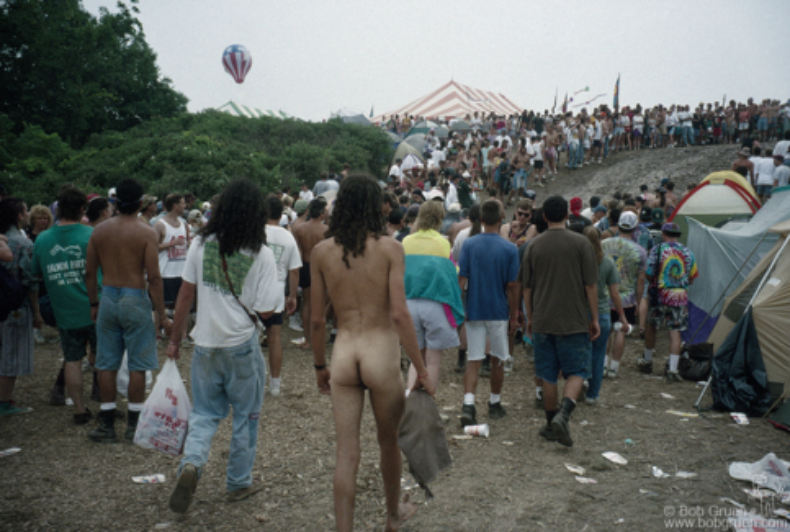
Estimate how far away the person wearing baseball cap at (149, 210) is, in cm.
669.1
